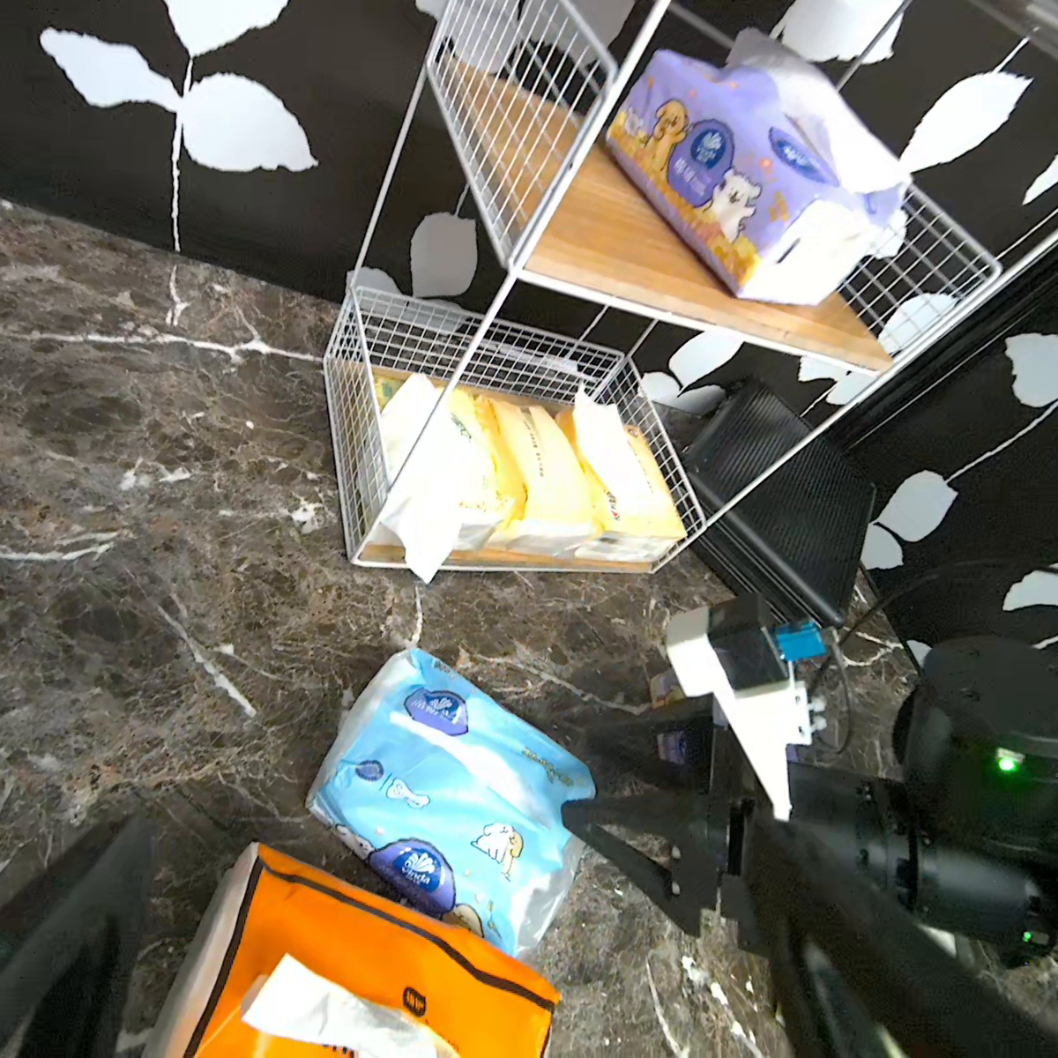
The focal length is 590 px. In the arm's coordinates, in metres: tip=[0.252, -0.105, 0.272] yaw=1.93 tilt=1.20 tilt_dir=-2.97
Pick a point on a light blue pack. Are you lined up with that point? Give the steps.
Light blue pack: at (442, 787)
Going straight down, the gripper lands at: (247, 959)
Error right in the image ~ 0.088 m
Error up in the image ~ 0.074 m
Image right, in the arm's axes = (cos(yaw), sin(yaw)) = (cos(1.93), sin(1.93)) = (-0.352, 0.936)
Image up, in the arm's axes = (-sin(yaw), cos(yaw)) = (-0.936, -0.352)
Move = error right * image right + error up * image up = 0.088 * (-0.352, 0.936) + 0.074 * (-0.936, -0.352) = (-0.100, 0.056) m
New position = tip + move = (0.252, -0.105) + (-0.100, 0.056) = (0.152, -0.049) m
Length of the move = sqrt((-0.100)**2 + 0.056**2) = 0.115 m
Lined up (within 0.02 m)? 0.115 >= 0.02, so no
